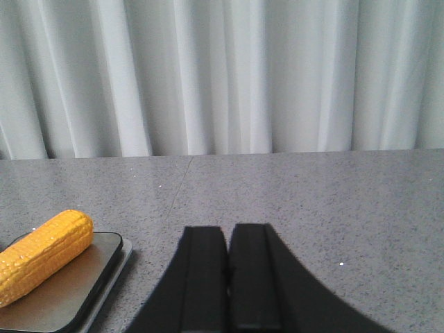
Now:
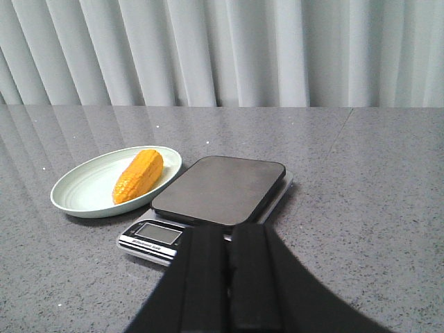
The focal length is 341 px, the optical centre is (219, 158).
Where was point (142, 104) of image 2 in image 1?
out of view
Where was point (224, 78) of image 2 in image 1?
[54, 127]
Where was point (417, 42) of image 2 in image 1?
[239, 97]
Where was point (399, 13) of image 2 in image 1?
[223, 71]
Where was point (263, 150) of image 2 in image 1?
[102, 212]
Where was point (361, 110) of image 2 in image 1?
[199, 158]
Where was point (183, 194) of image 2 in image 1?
out of view
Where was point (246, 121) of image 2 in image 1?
[83, 175]
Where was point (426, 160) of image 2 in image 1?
[255, 208]
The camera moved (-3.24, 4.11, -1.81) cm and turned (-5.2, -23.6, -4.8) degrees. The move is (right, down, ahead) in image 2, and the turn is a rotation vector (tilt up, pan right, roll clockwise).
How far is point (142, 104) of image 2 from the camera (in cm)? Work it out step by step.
In image 1: out of view, so can't triangulate
Depth ≈ 98.0 cm
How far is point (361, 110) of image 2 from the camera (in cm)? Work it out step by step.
In image 1: (199, 158)
Lens distortion: small
Corrected for the turn = (199, 158) rotated by (5.2, 23.6, 4.8) degrees = (346, 130)
Disparity in y = 130 − 110 = 20 px
Pixels from centre = 130 − 158 = -28 px
Depth = (focal length × move down − pixels from centre × move ahead) ÷ disparity = (341 × 4.11 − (-28) × (-1.81)) ÷ 20 = (1401.51 − 50.68) ÷ 20 = 1350.83 ÷ 20 = 67.5 cm
